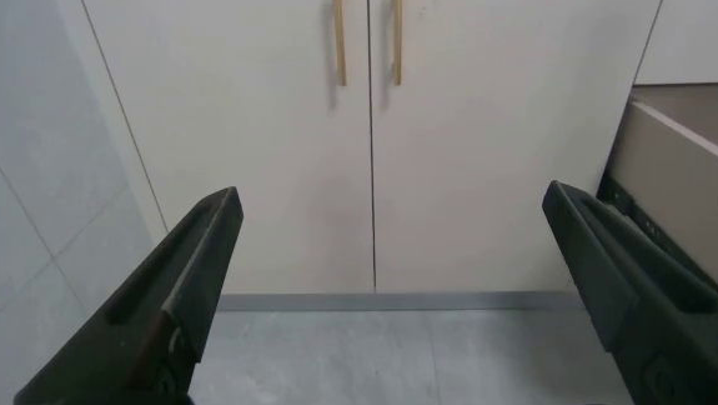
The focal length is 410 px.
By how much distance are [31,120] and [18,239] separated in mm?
151

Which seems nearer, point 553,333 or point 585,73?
point 585,73

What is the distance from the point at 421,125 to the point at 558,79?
0.730 ft

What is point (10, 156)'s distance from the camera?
483 millimetres

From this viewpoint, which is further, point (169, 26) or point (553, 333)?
point (553, 333)

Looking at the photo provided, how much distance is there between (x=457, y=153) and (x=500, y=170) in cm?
8.7

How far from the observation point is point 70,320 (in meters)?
0.57

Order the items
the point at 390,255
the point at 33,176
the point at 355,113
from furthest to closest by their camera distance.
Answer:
the point at 390,255 > the point at 355,113 > the point at 33,176

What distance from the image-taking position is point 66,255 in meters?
0.56

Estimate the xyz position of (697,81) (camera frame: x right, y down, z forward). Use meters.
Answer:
(0.534, -0.190, 0.632)

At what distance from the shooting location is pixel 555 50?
606 mm

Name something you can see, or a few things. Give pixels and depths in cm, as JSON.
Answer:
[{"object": "cabinet doors", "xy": [366, 135], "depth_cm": 68.5}]

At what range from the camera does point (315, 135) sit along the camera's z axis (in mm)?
685

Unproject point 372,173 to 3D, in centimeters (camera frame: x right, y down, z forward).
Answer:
(2.3, -5.2, 72.5)

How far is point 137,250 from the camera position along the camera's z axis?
742mm

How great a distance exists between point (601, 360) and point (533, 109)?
1.931 ft

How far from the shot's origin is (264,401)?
82.5 centimetres

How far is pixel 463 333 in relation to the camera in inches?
36.51
